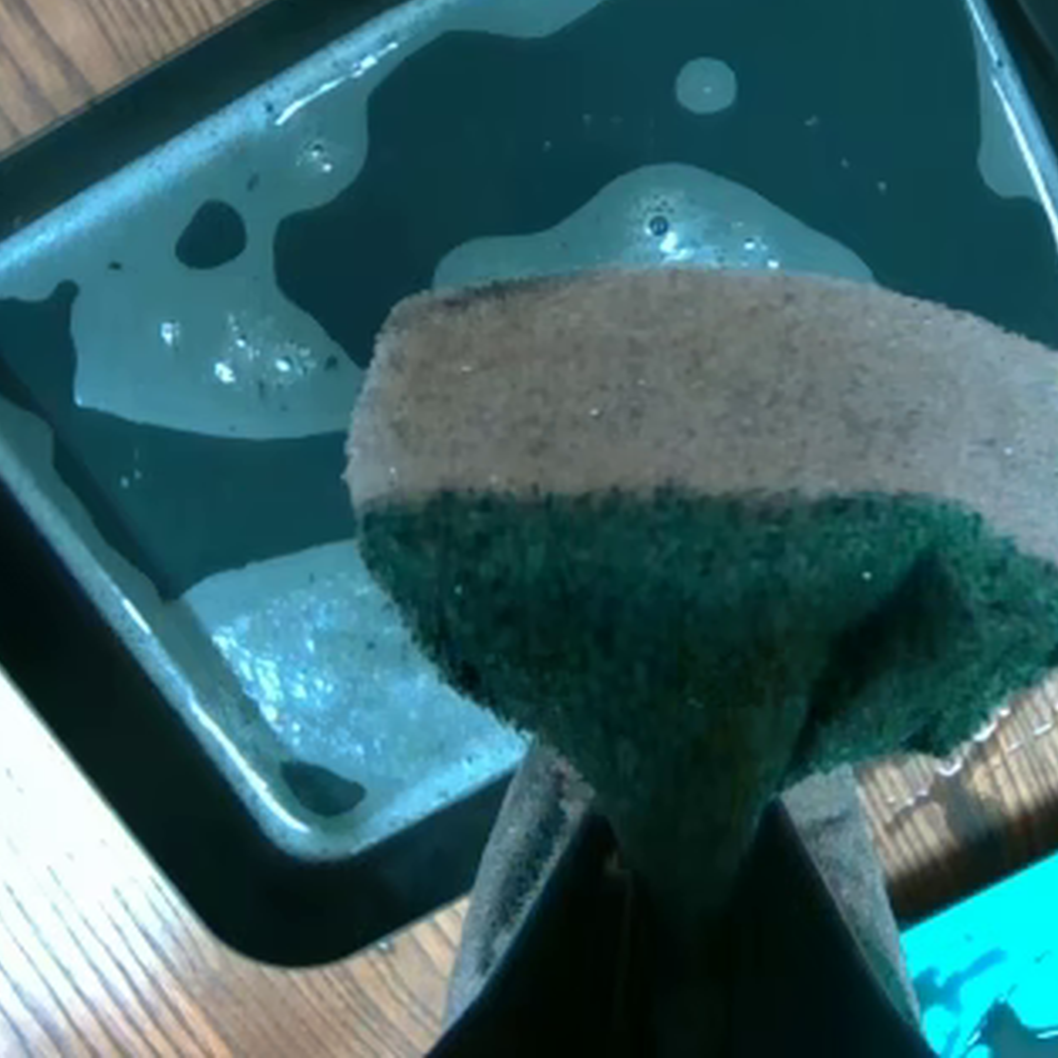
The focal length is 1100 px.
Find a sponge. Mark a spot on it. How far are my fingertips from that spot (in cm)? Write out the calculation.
Where the fingertips would meet: pixel (668, 841), depth ~ 9.5 cm
Sponge: pixel (732, 503), depth ~ 7.1 cm
Forward = object depth - fingertip depth = 7.1 - 9.5 = -2.4 cm
Right of the fingertips ~ 0.4 cm
Down from the fingertips ~ -3.1 cm
Total distance = sqrt(forward**2 + right**2 + down**2) = sqrt((-2.4)**2 + 0.4**2 + (-3.1)**2) = 3.9 cm
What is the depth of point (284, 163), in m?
0.248
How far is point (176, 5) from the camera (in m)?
0.243
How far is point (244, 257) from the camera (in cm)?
25.2
